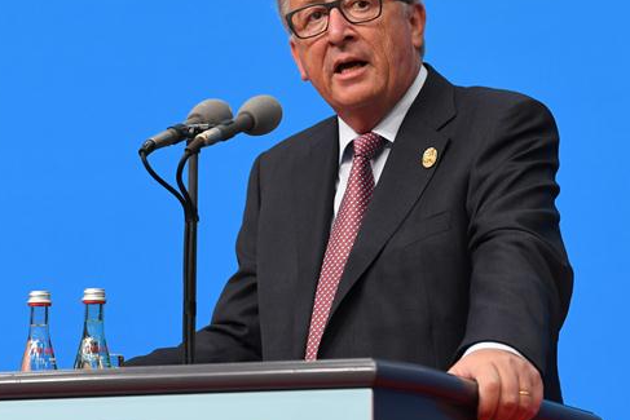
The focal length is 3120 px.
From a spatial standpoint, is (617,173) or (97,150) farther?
(97,150)

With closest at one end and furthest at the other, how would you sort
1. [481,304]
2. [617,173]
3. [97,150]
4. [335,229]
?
[481,304], [335,229], [617,173], [97,150]

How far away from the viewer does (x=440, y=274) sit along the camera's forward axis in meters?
4.78

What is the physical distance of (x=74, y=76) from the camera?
26.3 ft

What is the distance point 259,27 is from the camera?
757cm

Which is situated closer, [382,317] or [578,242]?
[382,317]

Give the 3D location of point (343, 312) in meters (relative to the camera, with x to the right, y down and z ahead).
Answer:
(0.04, 0.16, 4.89)

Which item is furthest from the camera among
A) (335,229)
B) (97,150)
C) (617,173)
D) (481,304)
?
(97,150)

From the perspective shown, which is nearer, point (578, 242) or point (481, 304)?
point (481, 304)

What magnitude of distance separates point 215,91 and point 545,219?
2993 mm

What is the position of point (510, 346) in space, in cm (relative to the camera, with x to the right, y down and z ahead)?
(25, 18, 402)

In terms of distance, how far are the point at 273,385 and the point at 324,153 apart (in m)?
2.04

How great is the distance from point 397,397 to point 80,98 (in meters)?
4.63

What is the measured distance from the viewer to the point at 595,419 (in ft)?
14.4

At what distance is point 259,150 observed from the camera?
7400 millimetres

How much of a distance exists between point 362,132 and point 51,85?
2754 millimetres

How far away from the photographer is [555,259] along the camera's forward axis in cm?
453

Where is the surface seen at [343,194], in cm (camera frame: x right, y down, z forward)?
(5, -3, 528)

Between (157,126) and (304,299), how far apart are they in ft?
8.94

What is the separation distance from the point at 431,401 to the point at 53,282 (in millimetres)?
4285

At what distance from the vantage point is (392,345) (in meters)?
4.82

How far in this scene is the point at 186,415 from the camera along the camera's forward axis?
11.5ft

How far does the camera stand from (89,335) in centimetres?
481
